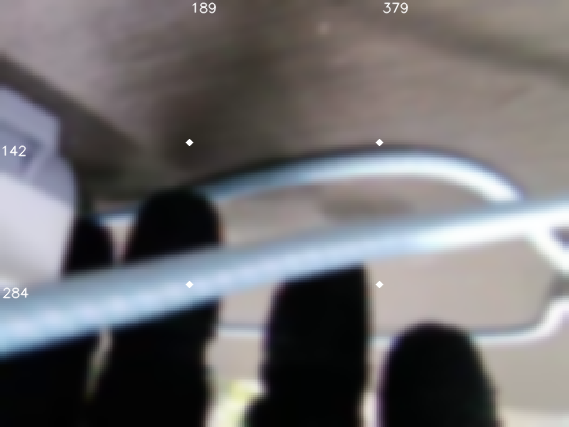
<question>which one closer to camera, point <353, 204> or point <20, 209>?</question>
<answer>Point <20, 209></answer>
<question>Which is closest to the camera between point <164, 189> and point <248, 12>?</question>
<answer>Point <248, 12></answer>
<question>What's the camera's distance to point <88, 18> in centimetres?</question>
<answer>7.5 cm</answer>
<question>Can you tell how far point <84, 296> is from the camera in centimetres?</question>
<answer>6.0 cm</answer>
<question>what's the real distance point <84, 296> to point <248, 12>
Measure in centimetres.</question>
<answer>3.8 cm</answer>
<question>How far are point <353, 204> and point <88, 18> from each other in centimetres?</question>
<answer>7.2 cm</answer>
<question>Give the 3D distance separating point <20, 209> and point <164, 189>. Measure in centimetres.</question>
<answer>4.0 cm</answer>
